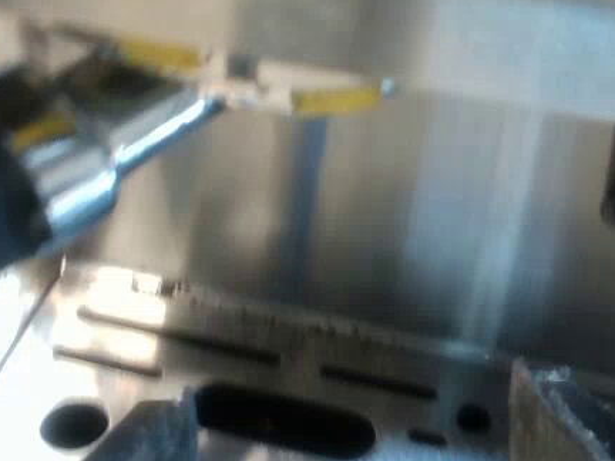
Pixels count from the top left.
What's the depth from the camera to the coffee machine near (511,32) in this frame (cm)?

8.0 cm

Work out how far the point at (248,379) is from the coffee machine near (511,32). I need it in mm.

202 mm

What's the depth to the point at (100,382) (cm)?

26.5 cm

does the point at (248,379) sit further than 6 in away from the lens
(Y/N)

Y

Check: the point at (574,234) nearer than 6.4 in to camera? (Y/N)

N

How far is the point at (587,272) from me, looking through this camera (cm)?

24.7 cm

